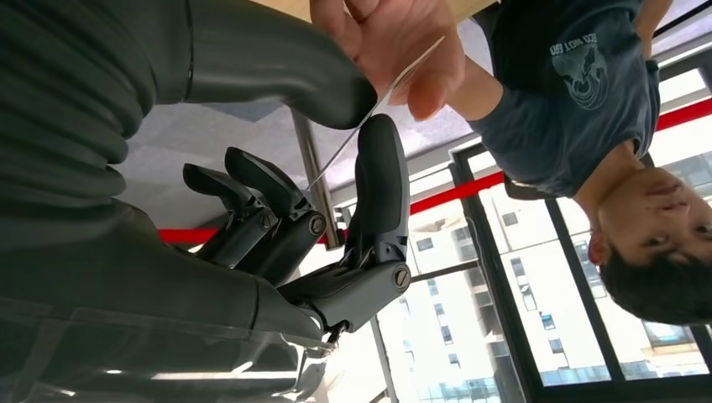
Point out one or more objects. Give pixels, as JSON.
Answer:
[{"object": "card", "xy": [370, 113]}]

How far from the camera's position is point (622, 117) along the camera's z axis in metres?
0.57

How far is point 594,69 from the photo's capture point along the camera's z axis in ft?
1.84

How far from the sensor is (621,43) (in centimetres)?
56.5

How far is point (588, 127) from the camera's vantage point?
0.56 metres

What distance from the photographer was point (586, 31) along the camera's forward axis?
57.1cm

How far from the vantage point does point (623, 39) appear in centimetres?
56.5
